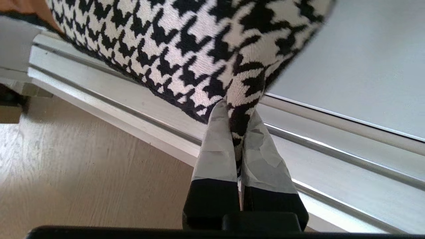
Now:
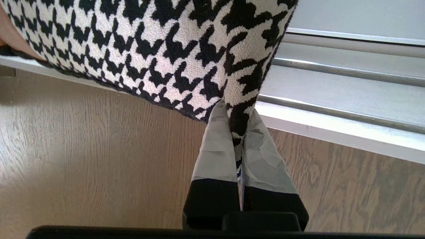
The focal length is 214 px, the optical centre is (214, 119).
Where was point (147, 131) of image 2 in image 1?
[170, 187]
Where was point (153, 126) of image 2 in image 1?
[178, 183]
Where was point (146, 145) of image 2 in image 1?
[165, 202]
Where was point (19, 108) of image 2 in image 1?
[45, 128]
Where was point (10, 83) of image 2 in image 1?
[45, 103]
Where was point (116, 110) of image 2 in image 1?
[141, 155]
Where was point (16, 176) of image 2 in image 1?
[22, 196]
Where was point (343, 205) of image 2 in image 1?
out of view
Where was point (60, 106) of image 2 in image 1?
[84, 136]
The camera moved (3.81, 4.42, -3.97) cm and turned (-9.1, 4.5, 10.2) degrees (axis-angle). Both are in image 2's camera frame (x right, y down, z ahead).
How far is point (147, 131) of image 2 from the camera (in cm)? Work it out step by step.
Match in image 1: (170, 187)
Lens distortion: small
Corrected for the turn = (170, 187) rotated by (9.1, -4.5, -10.2) degrees = (164, 160)
Shift in y = 160 - 131 = 29 px
Pixels from centre = 160 - 119 = 41 px
Depth = (focal length * move down - pixels from centre * move ahead) / shift = (214 * 4.42 - 41 * (-3.97)) / 29 = (945.88 - (-162.77)) / 29 = 1108.65 / 29 = 38.2 cm
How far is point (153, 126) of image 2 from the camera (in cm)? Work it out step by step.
Match in image 1: (178, 183)
Lens distortion: small
Corrected for the turn = (178, 183) rotated by (9.1, -4.5, -10.2) degrees = (171, 155)
Shift in y = 155 - 126 = 29 px
Pixels from centre = 155 - 119 = 36 px
Depth = (focal length * move down - pixels from centre * move ahead) / shift = (214 * 4.42 - 36 * (-3.97)) / 29 = (945.88 - (-142.92)) / 29 = 1088.8 / 29 = 37.5 cm
